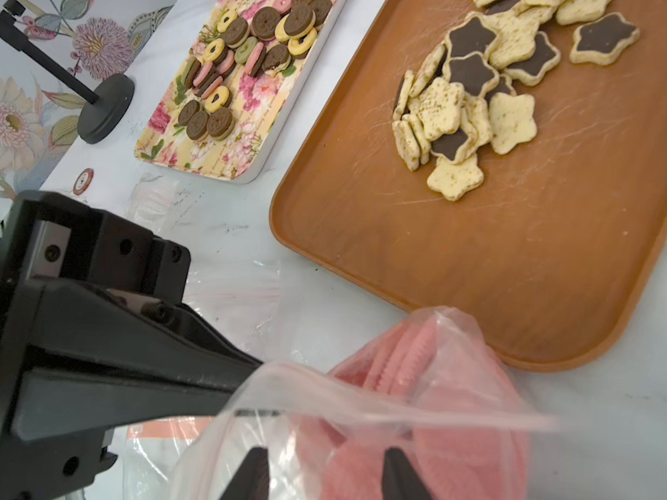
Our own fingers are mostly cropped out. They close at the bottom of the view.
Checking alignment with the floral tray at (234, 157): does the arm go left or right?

Pretty sure it's left.

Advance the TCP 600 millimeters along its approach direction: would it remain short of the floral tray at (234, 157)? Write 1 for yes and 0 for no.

0

